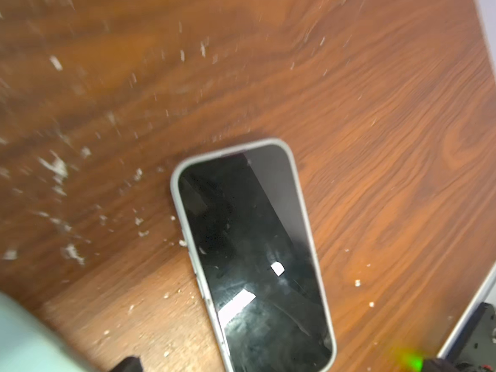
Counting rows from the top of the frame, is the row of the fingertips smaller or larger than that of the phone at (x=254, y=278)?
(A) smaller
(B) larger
B

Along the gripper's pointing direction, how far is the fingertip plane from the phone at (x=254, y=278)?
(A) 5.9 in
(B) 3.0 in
B

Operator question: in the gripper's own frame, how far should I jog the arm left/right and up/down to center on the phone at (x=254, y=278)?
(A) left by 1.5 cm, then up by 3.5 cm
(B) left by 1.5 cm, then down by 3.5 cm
B

